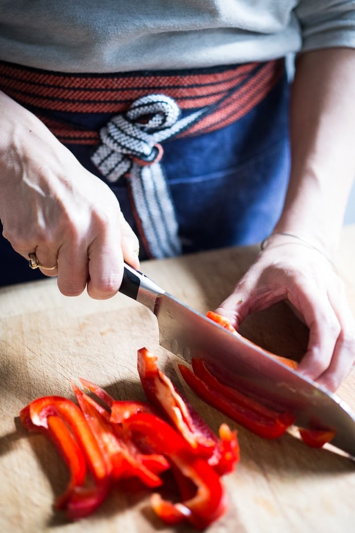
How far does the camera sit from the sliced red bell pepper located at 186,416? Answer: Around 59.6 cm.
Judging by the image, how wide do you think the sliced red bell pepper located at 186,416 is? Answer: Around 1.9 cm.
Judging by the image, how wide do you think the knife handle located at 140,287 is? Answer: Around 2.0 cm.
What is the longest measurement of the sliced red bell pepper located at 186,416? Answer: Around 10.8 cm.
